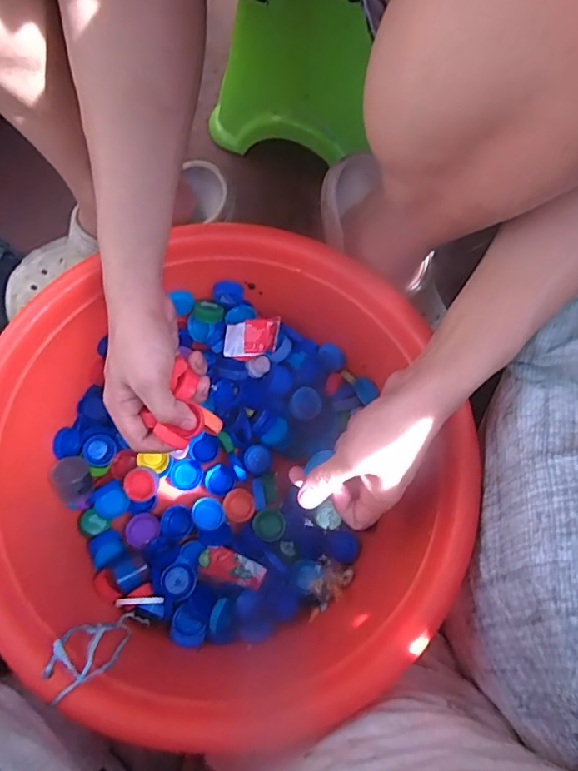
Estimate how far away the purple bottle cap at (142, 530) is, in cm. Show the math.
Edges: (142, 512), (142, 549)
Real size ~ 3.4 cm
Size in the image = 549 - 512 = 37 px
Focal length ~ 510 px
Distance from the camera = focal length * real size / size in the image = 510 * 3.4 / 37 = 46.9 cm
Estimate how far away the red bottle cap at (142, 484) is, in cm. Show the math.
Edges: (122, 484), (158, 484)
Real size ~ 3.5 cm
Size in the image = 158 - 122 = 36 px
Distance from the camera = focal length * real size / size in the image = 510 * 3.5 / 36 = 49.6 cm
